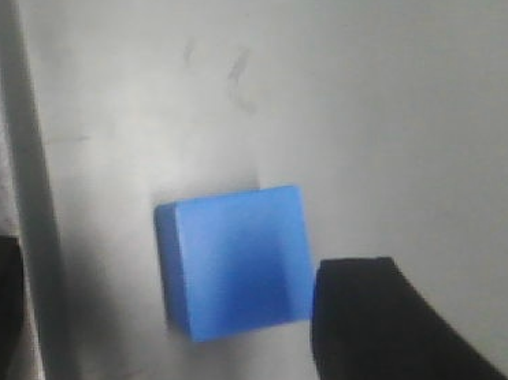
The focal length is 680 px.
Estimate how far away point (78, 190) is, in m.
0.208
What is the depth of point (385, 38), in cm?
23.6
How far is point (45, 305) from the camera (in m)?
0.203
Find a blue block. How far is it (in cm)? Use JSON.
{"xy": [233, 249], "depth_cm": 17.7}
